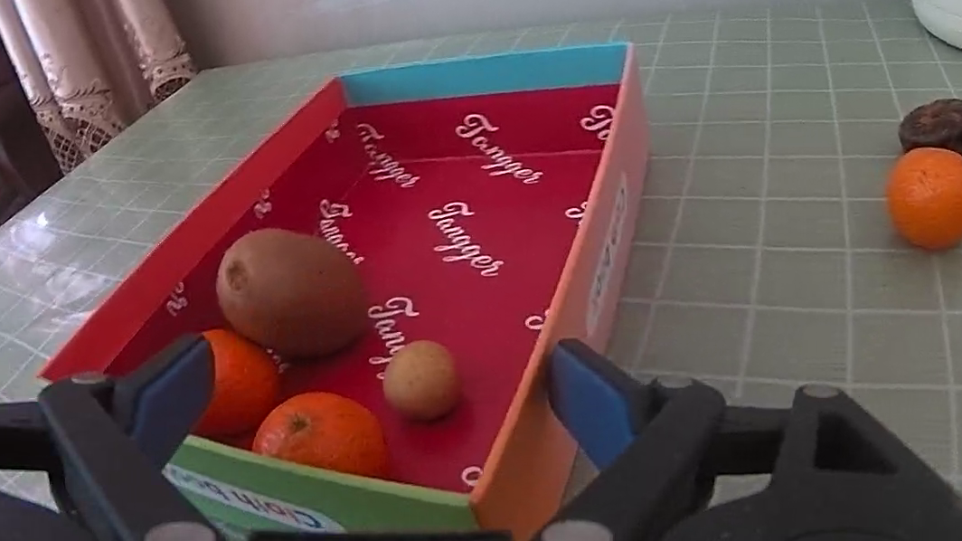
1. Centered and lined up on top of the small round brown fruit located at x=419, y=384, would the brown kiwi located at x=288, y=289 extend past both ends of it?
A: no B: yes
B
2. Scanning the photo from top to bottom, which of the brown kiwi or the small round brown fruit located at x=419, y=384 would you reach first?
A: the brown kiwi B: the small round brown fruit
A
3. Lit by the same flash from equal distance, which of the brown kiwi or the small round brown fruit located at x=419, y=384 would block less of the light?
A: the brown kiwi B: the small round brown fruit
B
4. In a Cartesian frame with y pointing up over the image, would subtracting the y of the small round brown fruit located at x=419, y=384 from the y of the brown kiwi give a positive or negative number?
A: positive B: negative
A
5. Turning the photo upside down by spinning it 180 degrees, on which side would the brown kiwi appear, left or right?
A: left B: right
B
